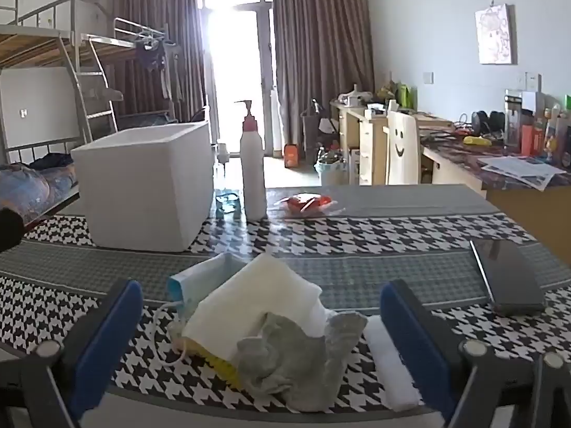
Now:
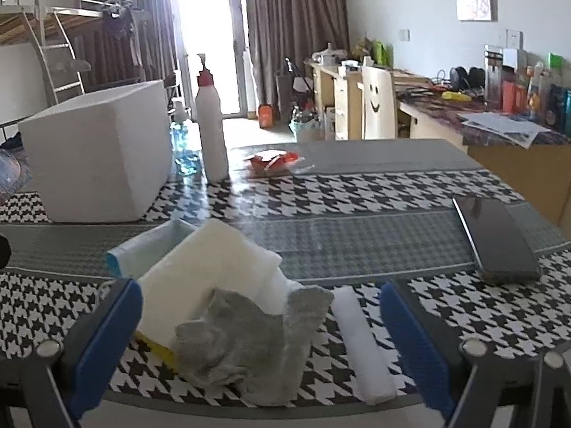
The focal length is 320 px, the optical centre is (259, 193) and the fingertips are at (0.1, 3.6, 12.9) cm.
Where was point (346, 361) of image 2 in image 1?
[376, 377]
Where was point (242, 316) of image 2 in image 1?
[289, 337]
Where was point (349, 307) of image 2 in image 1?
[378, 332]
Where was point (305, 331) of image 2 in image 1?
[344, 348]
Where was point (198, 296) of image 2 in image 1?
[253, 318]
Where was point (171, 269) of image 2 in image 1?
[230, 295]
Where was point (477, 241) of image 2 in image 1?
[490, 278]
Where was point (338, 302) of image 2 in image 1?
[369, 329]
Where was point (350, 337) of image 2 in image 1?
[379, 357]
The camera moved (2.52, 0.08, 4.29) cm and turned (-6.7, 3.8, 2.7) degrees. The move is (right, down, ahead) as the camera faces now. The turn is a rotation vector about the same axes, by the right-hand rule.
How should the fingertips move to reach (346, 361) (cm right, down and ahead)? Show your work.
Match in image 1: (376, 377)
Lens distortion: too large to triangulate
Depth ~ 19.6 cm
Right of the camera ~ 6.1 cm
Down from the camera ~ 11.8 cm
Offset = (right, down, depth) - fingertips = (6.1, 11.8, 19.6) - (0.1, 3.6, 12.9) = (6.0, 8.2, 6.7) cm
Between the fingers? no
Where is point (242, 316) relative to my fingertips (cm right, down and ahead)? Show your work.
Match in image 1: (289, 337)
Lens distortion: too large to triangulate
Depth ~ 21.6 cm
Right of the camera ~ -1.3 cm
Down from the camera ~ 8.7 cm
Offset = (right, down, depth) - fingertips = (-1.3, 8.7, 21.6) - (0.1, 3.6, 12.9) = (-1.4, 5.1, 8.7) cm
Between the fingers? no
